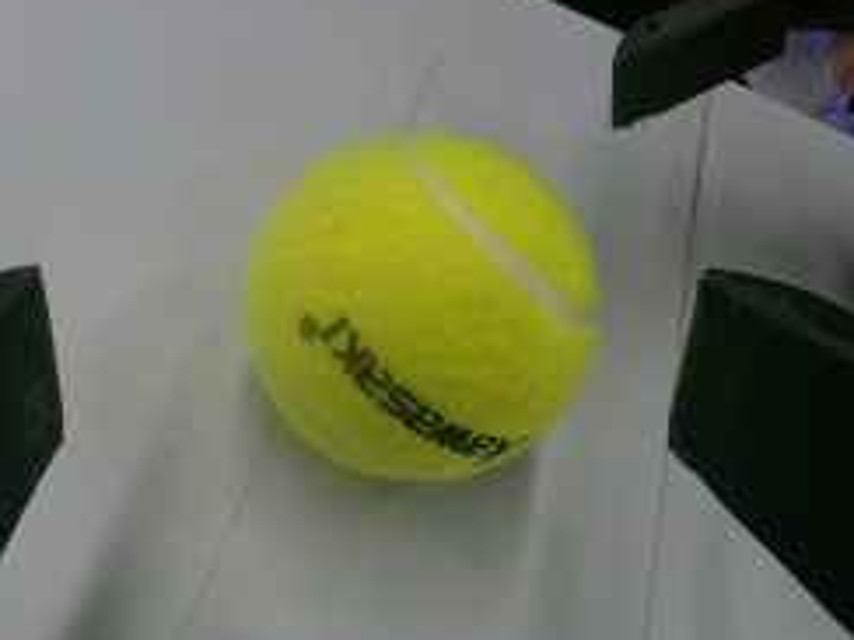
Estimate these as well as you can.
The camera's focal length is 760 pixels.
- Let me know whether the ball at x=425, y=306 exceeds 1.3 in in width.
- Yes
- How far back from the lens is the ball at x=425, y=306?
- 11.8 cm
